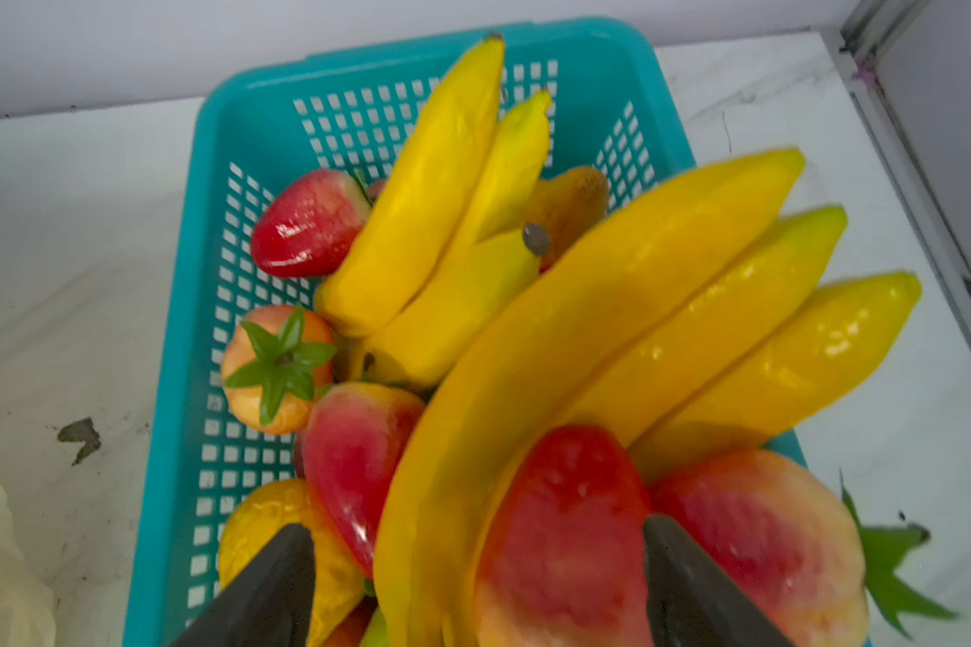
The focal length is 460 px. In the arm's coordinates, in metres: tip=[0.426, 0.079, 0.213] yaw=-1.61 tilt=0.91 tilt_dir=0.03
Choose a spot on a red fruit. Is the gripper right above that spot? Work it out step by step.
Red fruit: pixel (562, 556)
Spot straight below the gripper: (484, 531)
Gap right in the picture: about 0.022 m
Gap up in the picture: about -0.005 m
Picture right, in the arm's axes = (cos(yaw), sin(yaw)) = (cos(-1.61), sin(-1.61)) = (-0.039, -0.999)
Picture up, in the arm's axes = (-sin(yaw), cos(yaw)) = (0.999, -0.039)
Move = gap right * picture right + gap up * picture up = 0.022 * (-0.039, -0.999) + (-0.005) * (0.999, -0.039) = (-0.006, -0.022) m
Target = tip + move = (0.426, 0.079) + (-0.006, -0.022) = (0.420, 0.057) m
Length of the move = sqrt((-0.006)^2 + (-0.022)^2) = 0.023 m
Lined up (within 0.02 m)? 0.023 >= 0.02, so no
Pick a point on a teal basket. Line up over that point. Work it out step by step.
Teal basket: pixel (266, 97)
Spot straight below the gripper: (484, 531)
Gap right in the picture: about -0.129 m
Gap up in the picture: about 0.216 m
Picture right, in the arm's axes = (cos(yaw), sin(yaw)) = (cos(-1.61), sin(-1.61)) = (-0.039, -0.999)
Picture up, in the arm's axes = (-sin(yaw), cos(yaw)) = (0.999, -0.039)
Move = gap right * picture right + gap up * picture up = -0.129 * (-0.039, -0.999) + 0.216 * (0.999, -0.039) = (0.221, 0.120) m
Target = tip + move = (0.426, 0.079) + (0.221, 0.120) = (0.647, 0.199) m
Length of the move = sqrt(0.221^2 + 0.120^2) = 0.251 m
Lined up already (within 0.02 m)? 0.251 >= 0.02, so no
